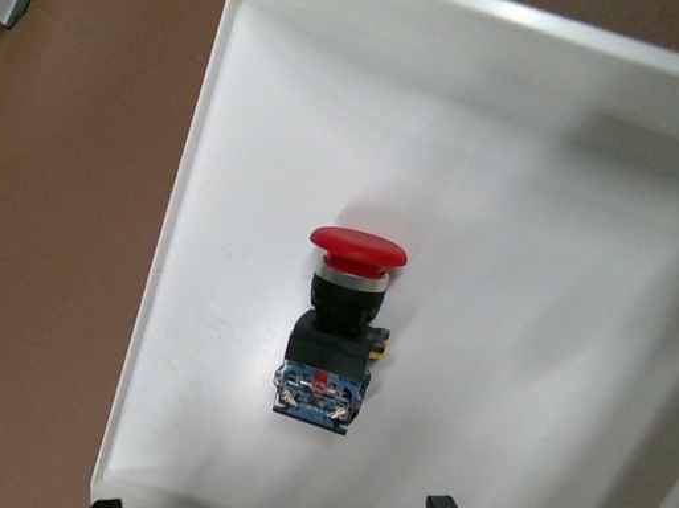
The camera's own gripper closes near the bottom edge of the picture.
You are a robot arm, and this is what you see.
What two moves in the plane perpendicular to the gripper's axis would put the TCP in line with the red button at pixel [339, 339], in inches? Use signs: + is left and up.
[-0.9, 1.8]
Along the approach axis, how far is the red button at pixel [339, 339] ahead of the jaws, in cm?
4.6
